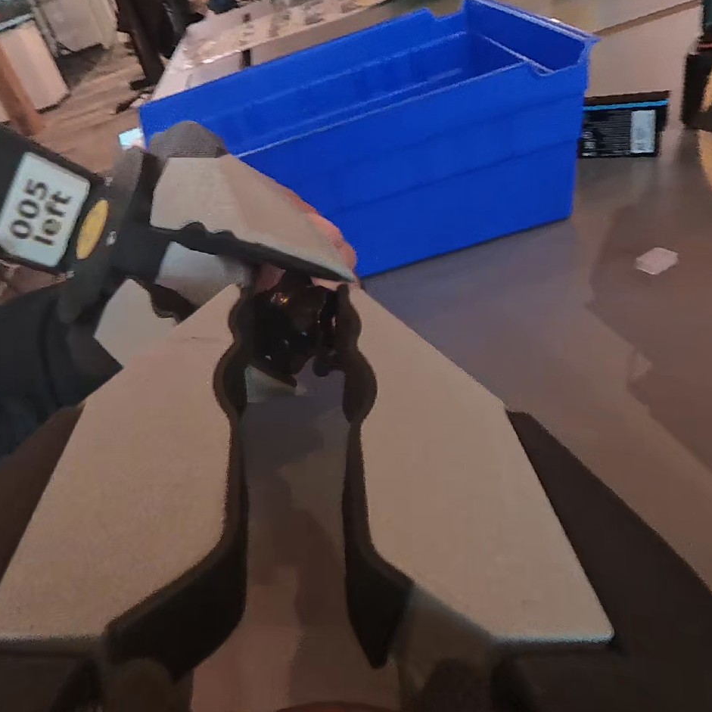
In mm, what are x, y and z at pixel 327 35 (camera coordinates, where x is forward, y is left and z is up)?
(1003, 54, 536)

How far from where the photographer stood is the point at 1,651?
0.194 ft

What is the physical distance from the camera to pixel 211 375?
0.328ft

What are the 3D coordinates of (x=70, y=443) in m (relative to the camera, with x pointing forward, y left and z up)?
(0.084, 0.041, -0.012)

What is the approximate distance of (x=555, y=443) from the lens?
9.3 centimetres

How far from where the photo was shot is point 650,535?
0.080m

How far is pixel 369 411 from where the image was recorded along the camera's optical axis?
0.104 meters

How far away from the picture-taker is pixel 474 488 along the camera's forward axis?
8.4 cm

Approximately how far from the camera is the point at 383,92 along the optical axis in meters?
0.506

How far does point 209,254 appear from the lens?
19.8 cm

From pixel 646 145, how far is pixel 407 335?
0.376 meters

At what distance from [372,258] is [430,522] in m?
0.311

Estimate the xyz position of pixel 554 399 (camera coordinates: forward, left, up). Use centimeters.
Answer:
(27.6, -8.4, -1.8)

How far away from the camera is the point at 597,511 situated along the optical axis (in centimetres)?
8.2
